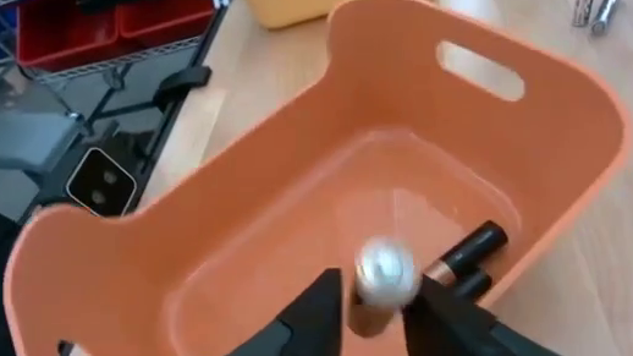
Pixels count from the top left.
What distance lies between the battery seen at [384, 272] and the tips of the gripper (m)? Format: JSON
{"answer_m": 0.027}
